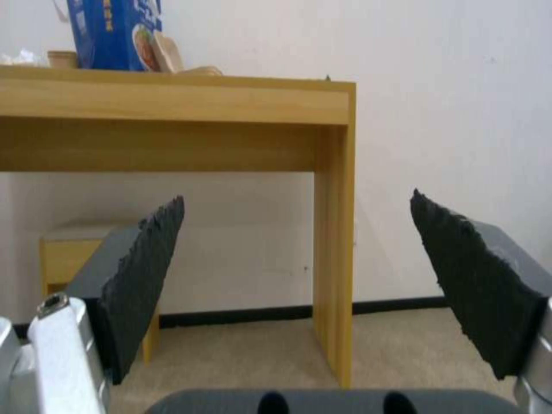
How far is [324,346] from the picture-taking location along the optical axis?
1.149 metres

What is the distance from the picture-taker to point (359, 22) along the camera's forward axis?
133.7 cm

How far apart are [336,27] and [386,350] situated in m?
1.121

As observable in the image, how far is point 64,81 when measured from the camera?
822mm

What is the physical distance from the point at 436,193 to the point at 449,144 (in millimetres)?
204

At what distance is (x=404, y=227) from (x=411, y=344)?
444mm

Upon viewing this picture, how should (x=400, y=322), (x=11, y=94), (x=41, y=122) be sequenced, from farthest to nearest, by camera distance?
(x=400, y=322), (x=41, y=122), (x=11, y=94)

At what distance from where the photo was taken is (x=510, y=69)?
1457mm

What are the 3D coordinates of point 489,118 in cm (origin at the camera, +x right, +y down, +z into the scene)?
(112.0, -35.5, 146.3)

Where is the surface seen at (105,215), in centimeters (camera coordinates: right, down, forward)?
(-77.5, 2.6, 124.3)

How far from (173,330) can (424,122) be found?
1.447m

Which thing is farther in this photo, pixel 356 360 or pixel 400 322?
pixel 400 322

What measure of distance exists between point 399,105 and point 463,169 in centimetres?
44.6

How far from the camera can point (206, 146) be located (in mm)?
1214

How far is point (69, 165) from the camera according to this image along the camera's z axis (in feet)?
3.732

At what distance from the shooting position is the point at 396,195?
1.426 m

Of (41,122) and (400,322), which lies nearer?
(41,122)

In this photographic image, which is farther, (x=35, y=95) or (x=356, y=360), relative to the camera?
(x=356, y=360)

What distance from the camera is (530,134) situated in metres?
1.500

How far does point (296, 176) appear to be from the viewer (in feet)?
4.480

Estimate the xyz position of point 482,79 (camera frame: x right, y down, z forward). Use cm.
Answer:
(106.4, -50.0, 144.1)

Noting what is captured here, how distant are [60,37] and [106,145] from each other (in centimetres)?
41.1

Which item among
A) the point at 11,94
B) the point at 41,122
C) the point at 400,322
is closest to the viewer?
the point at 11,94
